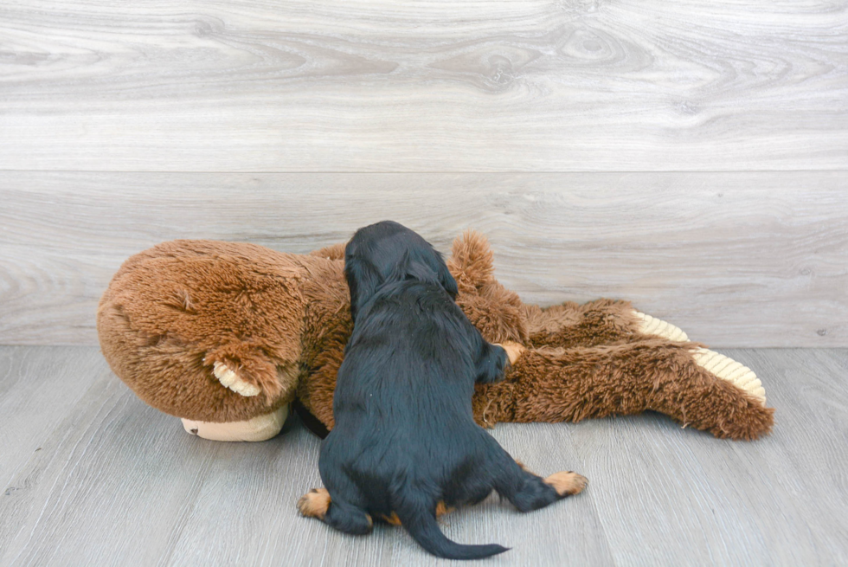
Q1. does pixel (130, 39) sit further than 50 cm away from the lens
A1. yes

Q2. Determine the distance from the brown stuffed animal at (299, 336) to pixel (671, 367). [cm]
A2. about 36.2 cm

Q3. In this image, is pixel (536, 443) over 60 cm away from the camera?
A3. yes

